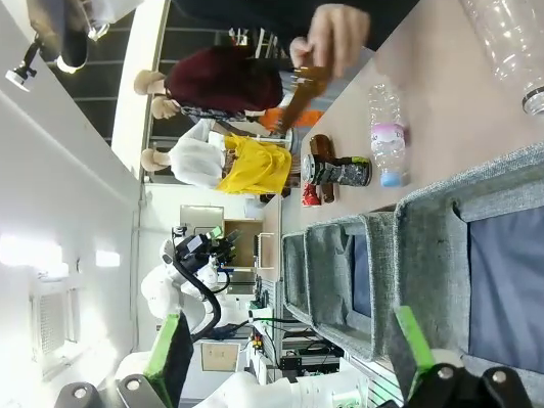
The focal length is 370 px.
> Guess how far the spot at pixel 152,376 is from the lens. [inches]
4 inches.
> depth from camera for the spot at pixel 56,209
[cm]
Around 291 centimetres.
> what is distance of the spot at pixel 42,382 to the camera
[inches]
I'd estimate 88 inches.
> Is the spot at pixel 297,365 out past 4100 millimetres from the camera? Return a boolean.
False
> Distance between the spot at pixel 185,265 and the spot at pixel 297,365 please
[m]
roughly 1.64 metres
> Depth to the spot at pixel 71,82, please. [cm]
Around 539 centimetres.
